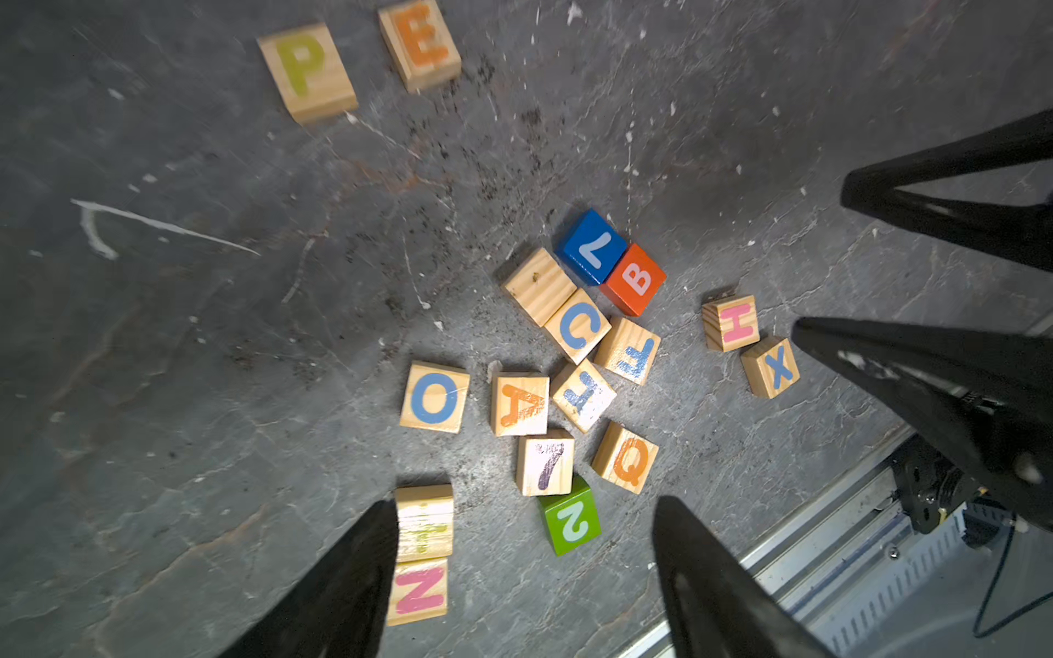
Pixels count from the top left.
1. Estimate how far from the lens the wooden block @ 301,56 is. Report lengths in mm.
165 millimetres
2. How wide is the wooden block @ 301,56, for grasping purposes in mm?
29 millimetres
